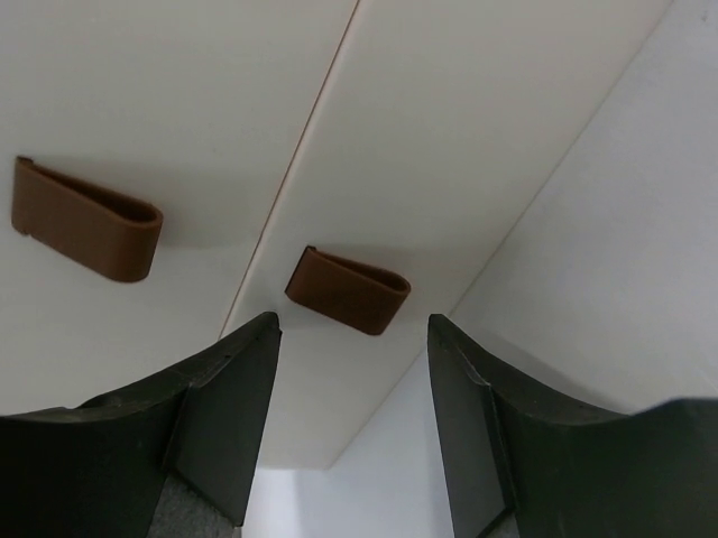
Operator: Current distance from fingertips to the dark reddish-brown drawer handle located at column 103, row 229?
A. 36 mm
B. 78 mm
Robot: B
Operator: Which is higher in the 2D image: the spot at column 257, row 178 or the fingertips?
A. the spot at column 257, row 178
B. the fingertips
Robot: A
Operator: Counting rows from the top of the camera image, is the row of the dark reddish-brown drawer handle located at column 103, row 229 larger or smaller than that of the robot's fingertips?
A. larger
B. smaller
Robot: B
